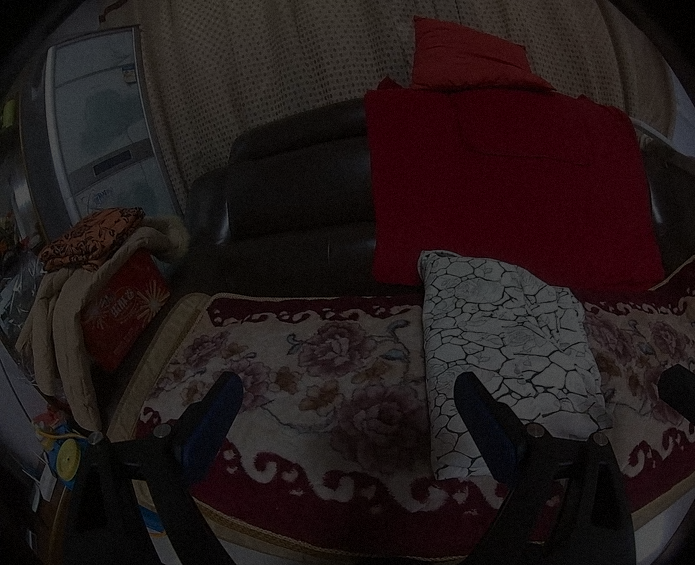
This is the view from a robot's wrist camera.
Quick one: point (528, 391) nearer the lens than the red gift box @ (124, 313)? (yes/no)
Yes
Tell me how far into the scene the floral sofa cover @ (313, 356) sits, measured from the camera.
0.456 m
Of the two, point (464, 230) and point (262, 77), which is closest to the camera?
Point (464, 230)
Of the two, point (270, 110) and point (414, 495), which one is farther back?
Point (270, 110)
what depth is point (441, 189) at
0.535 m
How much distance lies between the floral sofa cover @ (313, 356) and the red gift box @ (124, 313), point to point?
0.476 m
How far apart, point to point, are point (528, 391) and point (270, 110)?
1.031 m
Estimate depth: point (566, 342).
0.263 m
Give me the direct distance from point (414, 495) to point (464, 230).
0.512 m
